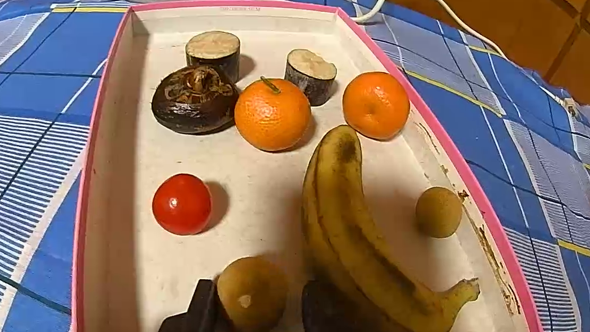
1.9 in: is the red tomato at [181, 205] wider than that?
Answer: nope
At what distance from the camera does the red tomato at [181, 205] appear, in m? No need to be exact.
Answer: Maybe 0.13 m.
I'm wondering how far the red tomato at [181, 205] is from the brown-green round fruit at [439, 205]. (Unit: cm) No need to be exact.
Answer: About 12 cm.
